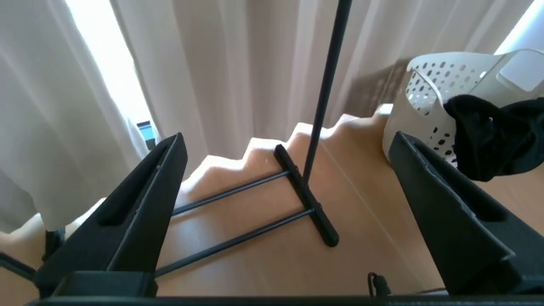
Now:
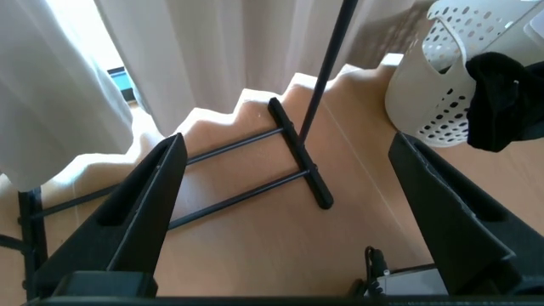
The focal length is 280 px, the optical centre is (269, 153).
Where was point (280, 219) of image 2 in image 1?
[287, 257]
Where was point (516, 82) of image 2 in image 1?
[490, 118]
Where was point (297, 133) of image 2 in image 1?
[301, 174]
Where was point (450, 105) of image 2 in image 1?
[439, 143]
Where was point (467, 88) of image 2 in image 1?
[449, 126]
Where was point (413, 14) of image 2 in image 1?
[398, 70]
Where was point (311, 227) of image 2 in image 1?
[318, 264]
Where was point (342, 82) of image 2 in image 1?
[341, 130]
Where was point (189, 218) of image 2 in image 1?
[196, 257]
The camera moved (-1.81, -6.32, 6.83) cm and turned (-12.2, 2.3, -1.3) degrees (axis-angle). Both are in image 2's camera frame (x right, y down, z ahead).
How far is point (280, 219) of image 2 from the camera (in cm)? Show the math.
In image 1: (287, 257)
Lens distortion: small
With the camera's turn undone = (287, 257) rotated by (12.2, -2.3, 1.3) degrees = (273, 193)
Parallax in y = 193 - 219 = -26 px
Pixels from centre = 193 - 153 = 40 px
Depth = (focal length · move down - pixels from centre · move ahead) / parallax = (280 · (-6.32) - 40 · 6.83) / (-26) = (-1769.6 - 273.2) / (-26) = -2042.8 / (-26) = 78.6 cm
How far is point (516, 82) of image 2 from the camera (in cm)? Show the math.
In image 1: (490, 118)
Lens distortion: small
With the camera's turn undone = (490, 118) rotated by (12.2, -2.3, 1.3) degrees = (484, 62)
Parallax in x = 484 - 516 = -32 px
Pixels from centre = 484 - 269 = 215 px
Depth = (focal length · move right - pixels from centre · move ahead) / parallax = (280 · (-1.81) - 215 · 6.83) / (-32) = (-506.8 - 1468.45) / (-32) = -1975.25 / (-32) = 61.7 cm
